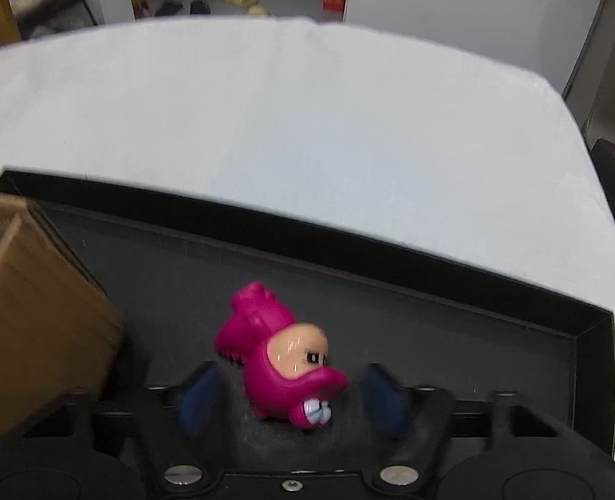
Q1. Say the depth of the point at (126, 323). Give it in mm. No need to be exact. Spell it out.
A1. One hundred seventy-six millimetres.

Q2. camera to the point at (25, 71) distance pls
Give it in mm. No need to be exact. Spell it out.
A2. Four hundred nine millimetres.

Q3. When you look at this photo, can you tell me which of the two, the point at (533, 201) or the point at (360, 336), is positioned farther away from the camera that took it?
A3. The point at (533, 201).

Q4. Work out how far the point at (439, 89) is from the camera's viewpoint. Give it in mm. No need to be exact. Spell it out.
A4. Three hundred thirty-nine millimetres.

